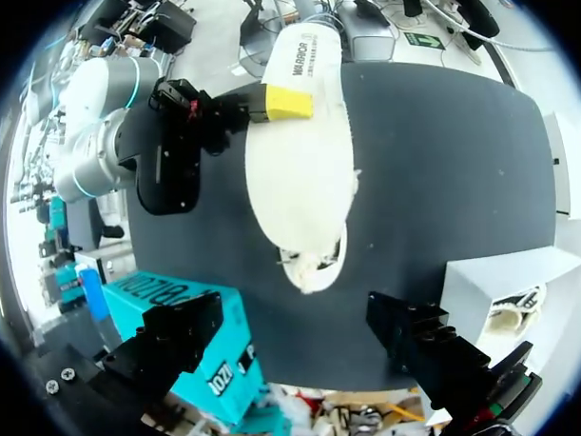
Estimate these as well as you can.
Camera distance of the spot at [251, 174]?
Maybe 0.149 meters.
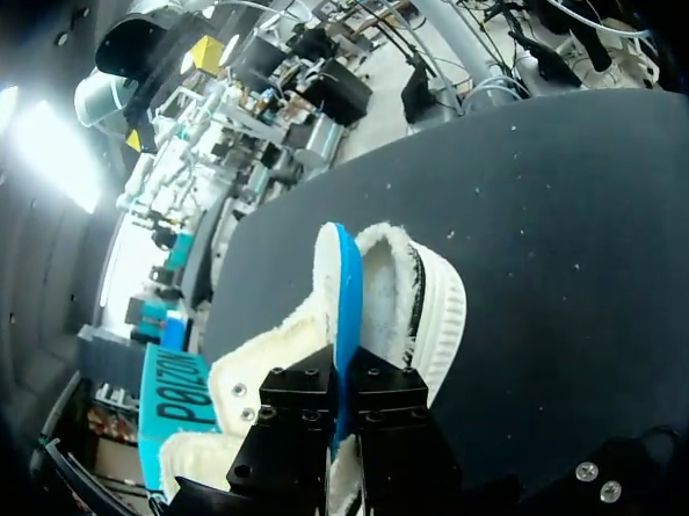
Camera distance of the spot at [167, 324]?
Maybe 1.106 meters.
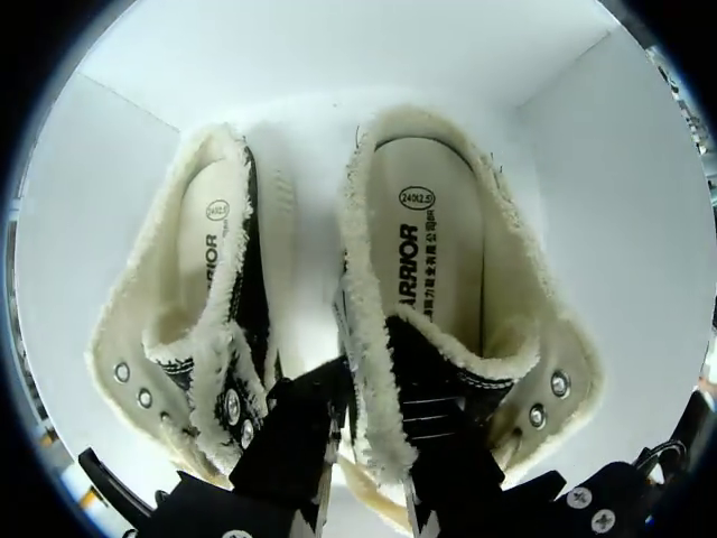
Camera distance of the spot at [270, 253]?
Maybe 0.136 meters.
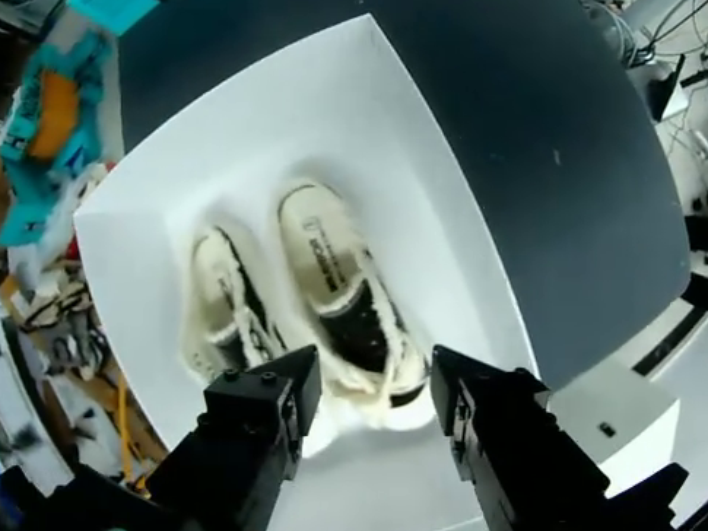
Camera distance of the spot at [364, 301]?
Maybe 0.228 meters.
